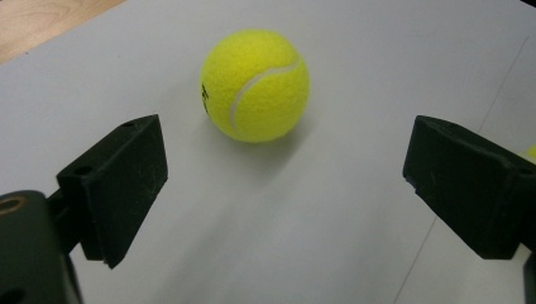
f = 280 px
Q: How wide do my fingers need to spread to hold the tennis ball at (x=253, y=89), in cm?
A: The tennis ball at (x=253, y=89): about 6.0 cm.
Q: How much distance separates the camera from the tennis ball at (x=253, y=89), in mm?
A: About 139 mm from the camera.
